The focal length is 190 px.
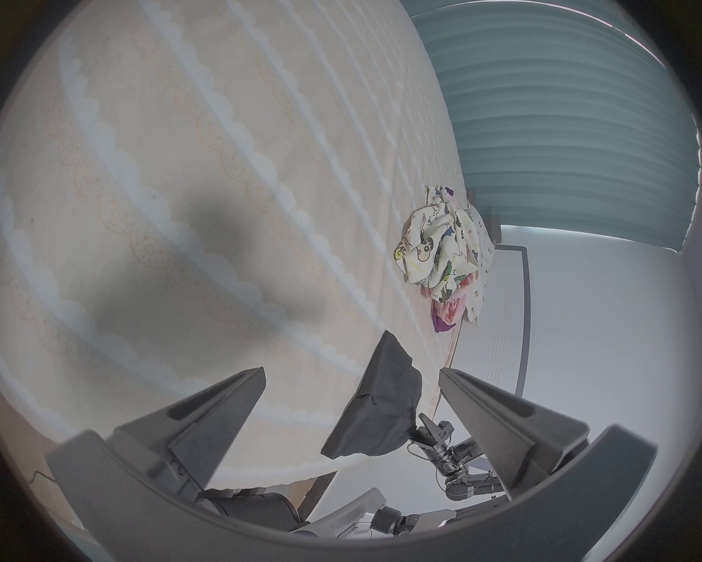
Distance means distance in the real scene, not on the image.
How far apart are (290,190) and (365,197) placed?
109mm

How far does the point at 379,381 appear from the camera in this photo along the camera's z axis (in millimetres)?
271

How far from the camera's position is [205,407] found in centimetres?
5.0

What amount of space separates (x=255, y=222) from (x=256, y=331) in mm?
82

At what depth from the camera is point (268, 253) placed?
137 mm

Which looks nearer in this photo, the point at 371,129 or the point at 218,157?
the point at 218,157

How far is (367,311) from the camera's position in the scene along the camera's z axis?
253 mm

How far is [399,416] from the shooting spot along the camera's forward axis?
34.8 cm

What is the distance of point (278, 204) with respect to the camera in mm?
137

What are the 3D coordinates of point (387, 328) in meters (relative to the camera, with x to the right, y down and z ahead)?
(0.062, 0.077, 0.308)

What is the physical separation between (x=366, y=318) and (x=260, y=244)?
16.9 centimetres

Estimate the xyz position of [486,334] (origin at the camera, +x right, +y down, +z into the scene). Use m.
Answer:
(0.807, 0.314, 0.957)

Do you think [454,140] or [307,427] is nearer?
[307,427]

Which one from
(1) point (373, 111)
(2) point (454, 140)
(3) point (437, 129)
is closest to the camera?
(1) point (373, 111)

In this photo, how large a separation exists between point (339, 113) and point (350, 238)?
14.6 cm

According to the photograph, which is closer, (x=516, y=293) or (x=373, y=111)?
(x=373, y=111)

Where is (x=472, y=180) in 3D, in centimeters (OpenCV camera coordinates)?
(99.7, -82.9, 127.3)

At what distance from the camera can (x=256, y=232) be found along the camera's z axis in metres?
0.13

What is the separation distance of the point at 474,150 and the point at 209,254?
1.67 metres

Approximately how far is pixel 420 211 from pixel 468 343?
3.249 ft

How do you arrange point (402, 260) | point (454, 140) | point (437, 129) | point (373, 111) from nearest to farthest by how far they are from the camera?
point (373, 111) → point (402, 260) → point (437, 129) → point (454, 140)

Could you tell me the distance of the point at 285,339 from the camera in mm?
156

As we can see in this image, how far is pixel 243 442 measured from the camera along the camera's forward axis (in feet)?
0.40
